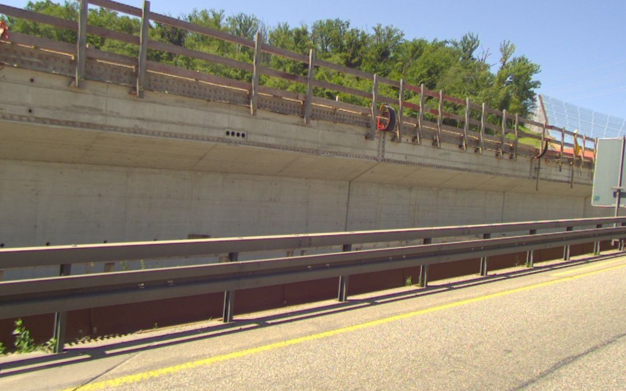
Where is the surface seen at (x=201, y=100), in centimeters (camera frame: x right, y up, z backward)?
(-225, 184, -1068)

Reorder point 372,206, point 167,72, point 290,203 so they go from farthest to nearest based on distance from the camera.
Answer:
point 372,206, point 290,203, point 167,72

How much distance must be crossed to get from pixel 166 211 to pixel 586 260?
9681 mm

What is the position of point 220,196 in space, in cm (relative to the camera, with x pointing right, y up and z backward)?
(-215, -2, -1237)

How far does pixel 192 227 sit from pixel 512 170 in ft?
44.4

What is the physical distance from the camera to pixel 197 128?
35.0 feet

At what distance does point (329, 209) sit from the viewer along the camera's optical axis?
15.0 m

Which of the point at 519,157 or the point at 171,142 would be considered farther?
the point at 519,157

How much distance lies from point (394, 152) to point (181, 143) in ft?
22.6

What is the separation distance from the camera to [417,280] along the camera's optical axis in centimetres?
998

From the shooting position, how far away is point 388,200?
1698 cm

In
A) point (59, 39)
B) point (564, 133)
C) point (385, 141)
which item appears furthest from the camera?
point (564, 133)

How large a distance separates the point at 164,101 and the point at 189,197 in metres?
2.44

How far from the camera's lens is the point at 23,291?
9.29 meters

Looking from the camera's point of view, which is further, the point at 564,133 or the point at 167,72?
the point at 564,133

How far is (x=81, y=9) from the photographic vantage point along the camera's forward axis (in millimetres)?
1282

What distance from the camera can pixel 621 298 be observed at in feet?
27.0

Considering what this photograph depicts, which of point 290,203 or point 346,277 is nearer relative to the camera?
point 346,277

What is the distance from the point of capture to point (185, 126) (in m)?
10.4

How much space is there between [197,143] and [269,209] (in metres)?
3.24

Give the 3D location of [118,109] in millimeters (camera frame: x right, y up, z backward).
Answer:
(-3502, 1478, -9440)

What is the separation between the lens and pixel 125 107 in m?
9.52

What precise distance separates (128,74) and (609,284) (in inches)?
356
